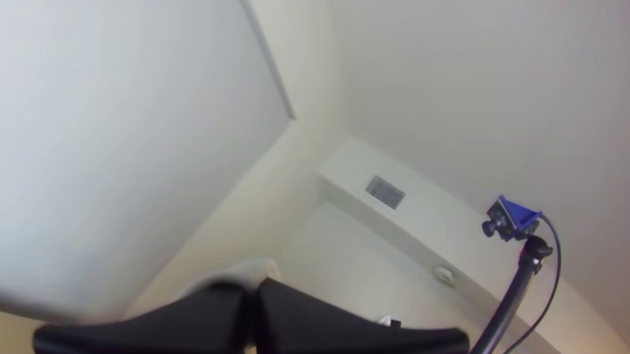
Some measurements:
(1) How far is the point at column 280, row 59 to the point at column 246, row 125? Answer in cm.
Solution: 30.9 centimeters
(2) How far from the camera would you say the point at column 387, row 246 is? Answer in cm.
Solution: 206.6 centimeters
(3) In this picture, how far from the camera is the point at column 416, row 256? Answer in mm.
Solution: 1921 millimeters
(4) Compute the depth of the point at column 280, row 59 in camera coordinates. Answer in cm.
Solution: 118.3 centimeters
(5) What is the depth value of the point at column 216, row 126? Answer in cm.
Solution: 110.5 centimeters
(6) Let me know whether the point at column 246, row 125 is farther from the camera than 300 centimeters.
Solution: no
